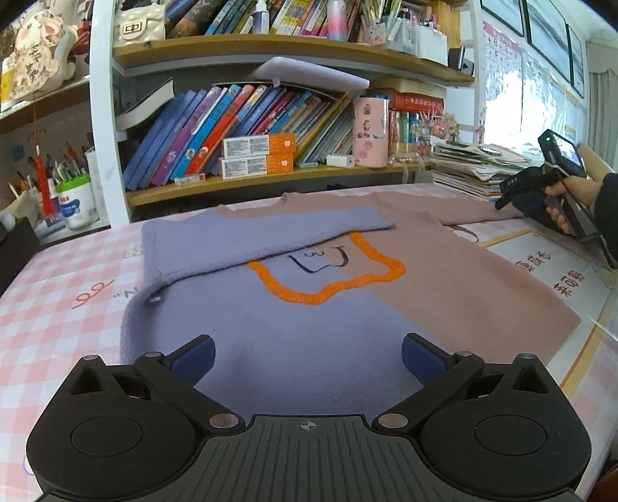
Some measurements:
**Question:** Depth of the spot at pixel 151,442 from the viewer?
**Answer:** 4.7 centimeters from the camera.

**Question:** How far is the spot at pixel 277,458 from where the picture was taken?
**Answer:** That's 4.9 centimeters.

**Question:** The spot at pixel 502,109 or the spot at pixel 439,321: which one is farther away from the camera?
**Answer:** That's the spot at pixel 502,109.

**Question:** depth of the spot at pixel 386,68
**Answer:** That's 61.2 centimeters.

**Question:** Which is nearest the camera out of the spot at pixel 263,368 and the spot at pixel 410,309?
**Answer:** The spot at pixel 263,368 is nearer.

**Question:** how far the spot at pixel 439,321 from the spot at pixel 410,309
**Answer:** Estimated: 2.6 centimeters.

